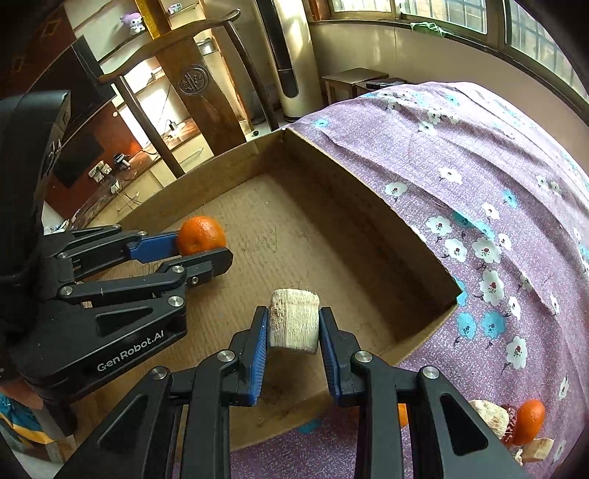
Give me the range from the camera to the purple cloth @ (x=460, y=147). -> 0.191 meters.
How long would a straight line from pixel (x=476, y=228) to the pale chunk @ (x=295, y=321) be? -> 0.159 meters.
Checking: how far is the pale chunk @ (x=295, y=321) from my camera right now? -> 0.103 meters.
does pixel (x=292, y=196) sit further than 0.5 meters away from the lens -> Nope.
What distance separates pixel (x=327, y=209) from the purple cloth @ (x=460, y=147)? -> 0.196 meters.
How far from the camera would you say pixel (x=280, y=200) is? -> 0.193 meters.
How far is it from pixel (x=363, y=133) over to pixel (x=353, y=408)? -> 0.260 meters.
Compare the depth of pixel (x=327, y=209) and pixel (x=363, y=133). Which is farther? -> Pixel (x=363, y=133).
